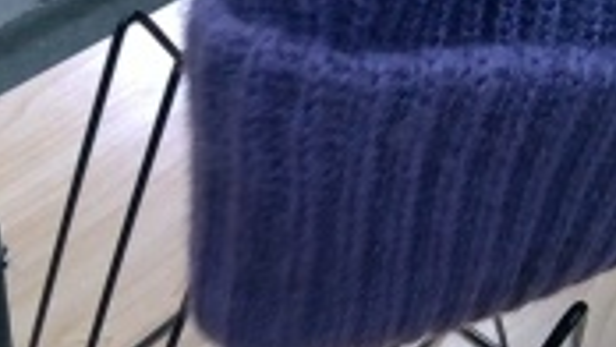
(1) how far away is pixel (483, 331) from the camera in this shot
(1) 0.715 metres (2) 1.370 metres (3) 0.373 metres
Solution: (3)
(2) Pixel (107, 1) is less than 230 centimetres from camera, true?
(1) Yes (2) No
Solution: (1)
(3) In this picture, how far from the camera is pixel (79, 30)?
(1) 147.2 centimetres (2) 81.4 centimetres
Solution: (1)
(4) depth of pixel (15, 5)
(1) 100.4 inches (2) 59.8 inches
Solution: (2)
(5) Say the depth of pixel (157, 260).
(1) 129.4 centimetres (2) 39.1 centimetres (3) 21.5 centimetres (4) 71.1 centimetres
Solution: (2)
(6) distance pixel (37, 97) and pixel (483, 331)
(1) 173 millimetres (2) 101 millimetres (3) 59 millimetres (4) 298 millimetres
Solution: (4)
